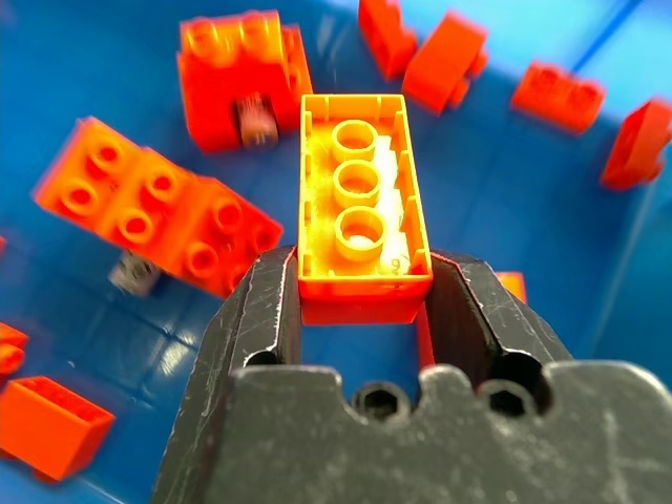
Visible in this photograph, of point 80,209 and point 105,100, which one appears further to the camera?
point 105,100

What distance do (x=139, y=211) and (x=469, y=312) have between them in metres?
0.103

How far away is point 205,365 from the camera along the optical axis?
6.2cm

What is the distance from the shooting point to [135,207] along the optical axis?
5.10 inches

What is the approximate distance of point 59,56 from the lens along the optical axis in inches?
7.01

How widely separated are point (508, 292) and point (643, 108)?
0.130 m

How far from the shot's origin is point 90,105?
6.81 inches

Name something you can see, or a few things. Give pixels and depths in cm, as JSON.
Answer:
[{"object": "orange brick", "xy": [359, 205], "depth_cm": 10.3}]

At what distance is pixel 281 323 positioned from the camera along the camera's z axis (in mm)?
66

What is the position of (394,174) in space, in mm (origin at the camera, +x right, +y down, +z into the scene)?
(17, -20, 110)

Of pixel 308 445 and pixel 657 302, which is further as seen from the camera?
pixel 657 302

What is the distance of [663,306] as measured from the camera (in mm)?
149

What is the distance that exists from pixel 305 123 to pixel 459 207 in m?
0.074

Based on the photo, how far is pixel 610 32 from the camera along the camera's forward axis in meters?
0.172

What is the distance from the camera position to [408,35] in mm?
158

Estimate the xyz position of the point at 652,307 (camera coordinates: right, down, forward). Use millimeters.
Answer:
(117, 21, 149)
